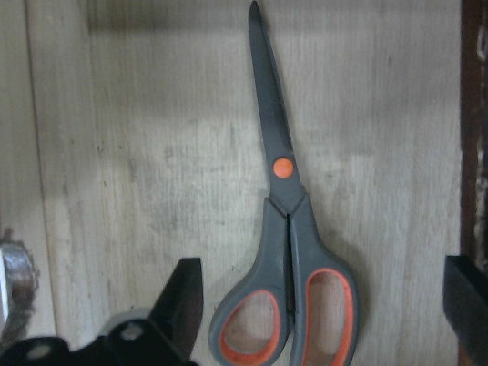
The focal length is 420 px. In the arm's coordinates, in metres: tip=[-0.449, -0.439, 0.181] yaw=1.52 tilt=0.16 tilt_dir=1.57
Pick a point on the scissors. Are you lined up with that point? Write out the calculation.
Scissors: pixel (292, 256)
Going straight down, the gripper lands at: (299, 260)
Gap right in the picture: about -0.003 m
Gap up in the picture: about 0.002 m
Picture right, in the arm's axes = (cos(yaw), sin(yaw)) = (cos(1.52), sin(1.52)) = (0.051, 0.999)
Picture up, in the arm's axes = (-sin(yaw), cos(yaw)) = (-0.999, 0.051)
Move = gap right * picture right + gap up * picture up = -0.003 * (0.051, 0.999) + 0.002 * (-0.999, 0.051) = (-0.002, -0.003) m
Goal = tip + move = (-0.449, -0.439) + (-0.002, -0.003) = (-0.451, -0.442) m
Distance to move = sqrt((-0.002)^2 + (-0.003)^2) = 0.004 m
Lined up (within 0.02 m)? 0.004 < 0.02, so yes
